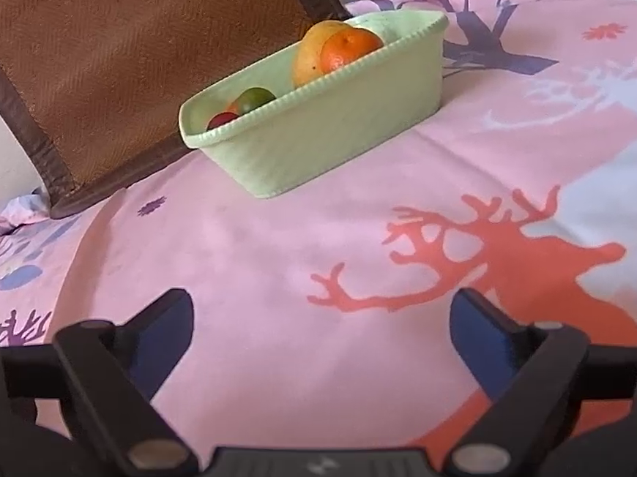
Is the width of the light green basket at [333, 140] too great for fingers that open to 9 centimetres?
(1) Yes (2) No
(1) Yes
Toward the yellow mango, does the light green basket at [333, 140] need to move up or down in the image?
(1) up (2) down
(1) up
